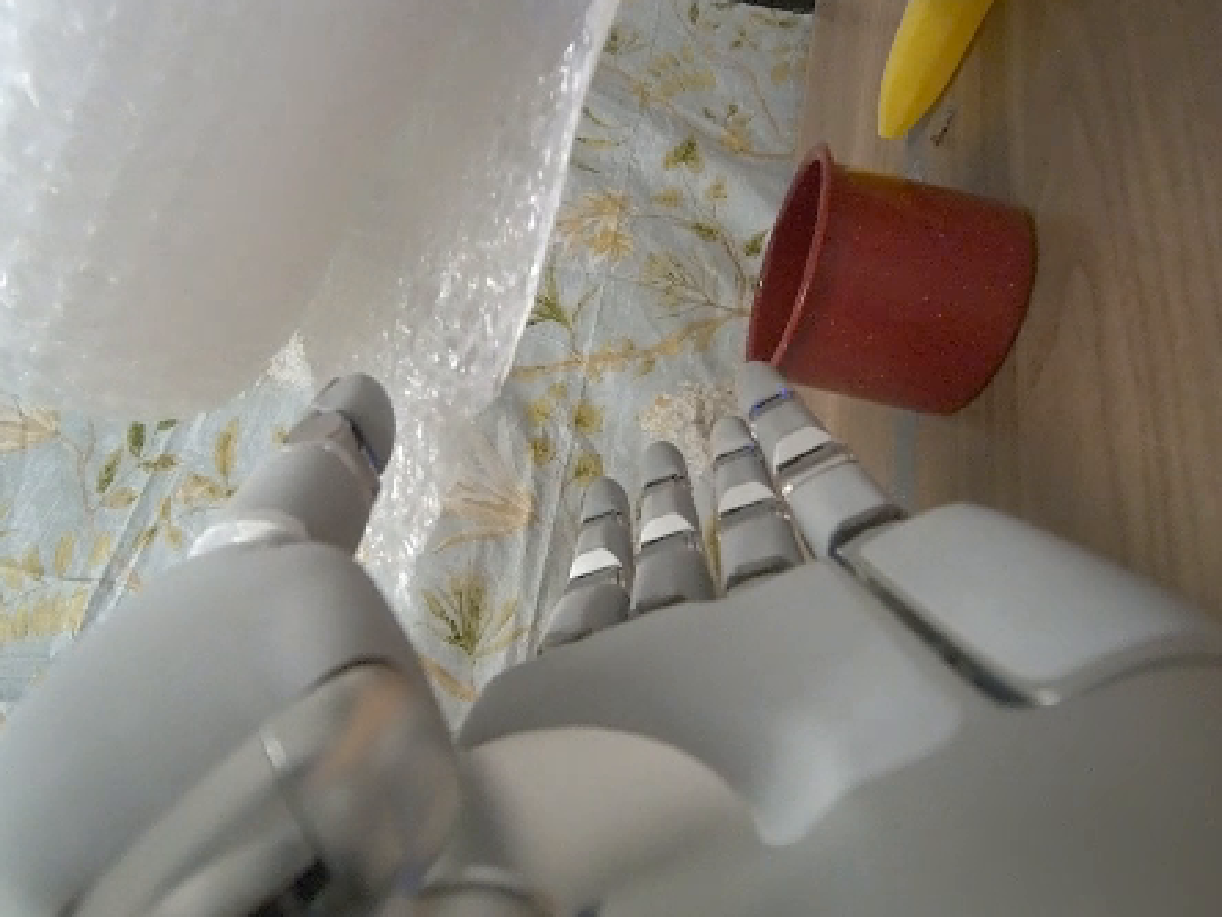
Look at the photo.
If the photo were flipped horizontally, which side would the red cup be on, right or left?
left
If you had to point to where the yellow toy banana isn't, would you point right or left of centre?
left
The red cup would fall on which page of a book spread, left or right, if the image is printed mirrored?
left
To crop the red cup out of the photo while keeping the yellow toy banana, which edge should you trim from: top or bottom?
bottom
